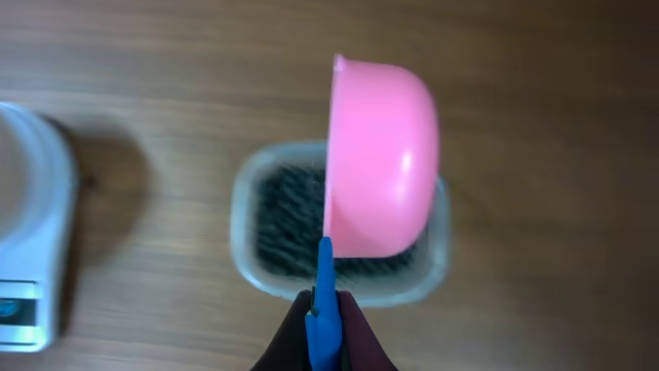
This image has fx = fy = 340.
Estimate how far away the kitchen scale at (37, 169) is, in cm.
30.4
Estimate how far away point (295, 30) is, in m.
0.345
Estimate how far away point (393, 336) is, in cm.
30.8
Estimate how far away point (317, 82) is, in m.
0.339
